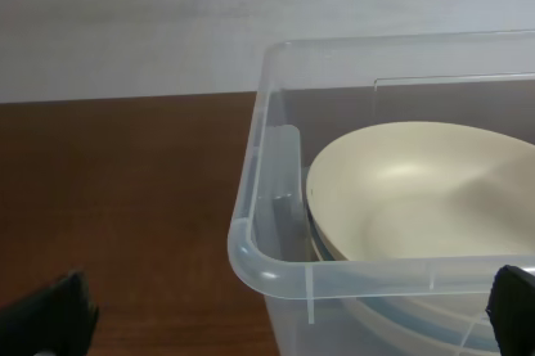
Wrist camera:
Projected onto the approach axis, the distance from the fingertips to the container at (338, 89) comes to 12.1 inches.
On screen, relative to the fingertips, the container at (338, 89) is higher.
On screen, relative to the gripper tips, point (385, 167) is higher.
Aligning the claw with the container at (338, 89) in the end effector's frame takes 1.6 inches right and 2.2 inches down.
